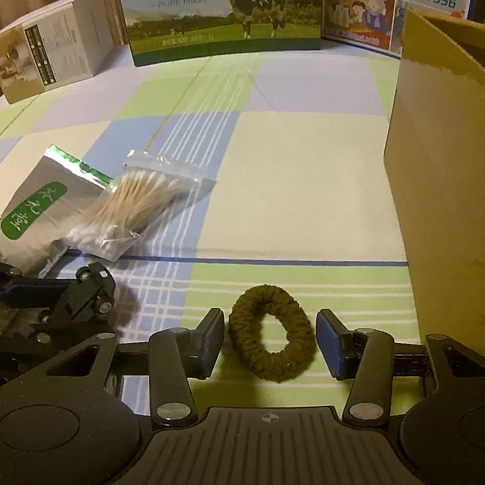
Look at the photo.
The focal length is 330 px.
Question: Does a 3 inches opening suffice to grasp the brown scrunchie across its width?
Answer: Yep

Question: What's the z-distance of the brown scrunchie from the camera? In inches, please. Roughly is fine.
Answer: Around 7 inches

